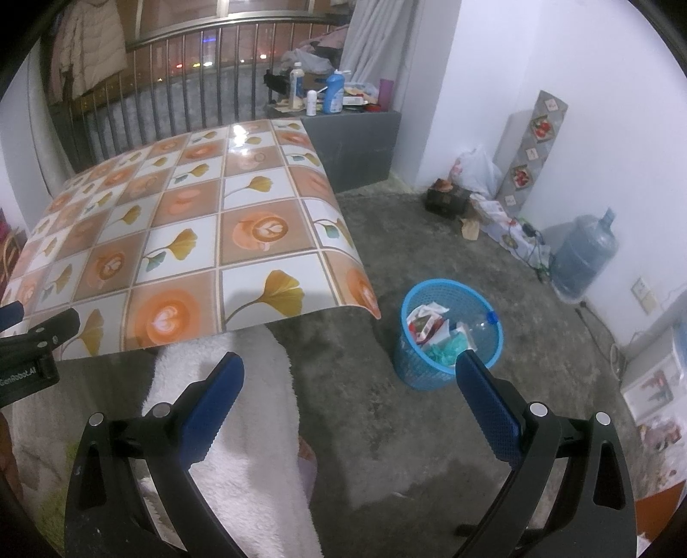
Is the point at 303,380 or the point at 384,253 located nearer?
the point at 303,380

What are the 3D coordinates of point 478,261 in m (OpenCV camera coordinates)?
(0.520, -0.086, 1.001)

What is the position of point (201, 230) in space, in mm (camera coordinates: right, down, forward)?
(-164, -56, 252)

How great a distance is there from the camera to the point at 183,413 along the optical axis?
6.1 centimetres

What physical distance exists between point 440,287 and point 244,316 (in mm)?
514

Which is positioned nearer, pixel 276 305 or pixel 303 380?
pixel 276 305

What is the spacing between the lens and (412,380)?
600 millimetres

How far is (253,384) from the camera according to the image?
22.7 centimetres

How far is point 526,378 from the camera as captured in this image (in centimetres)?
67.1

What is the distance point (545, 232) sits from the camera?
1.127 m

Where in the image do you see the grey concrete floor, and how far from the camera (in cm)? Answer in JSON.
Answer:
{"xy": [430, 241], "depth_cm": 104.2}

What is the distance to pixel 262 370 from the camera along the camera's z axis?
0.807 feet

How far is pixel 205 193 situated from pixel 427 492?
73.6cm

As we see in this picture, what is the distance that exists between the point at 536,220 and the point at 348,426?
1.355 metres

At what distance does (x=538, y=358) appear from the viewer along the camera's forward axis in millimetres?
722

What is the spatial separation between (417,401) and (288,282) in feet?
1.791

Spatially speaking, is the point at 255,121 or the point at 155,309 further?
the point at 255,121

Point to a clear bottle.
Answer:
[483, 324]

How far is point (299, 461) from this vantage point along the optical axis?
0.426 meters

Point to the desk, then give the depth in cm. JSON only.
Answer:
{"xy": [206, 241], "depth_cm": 24.2}
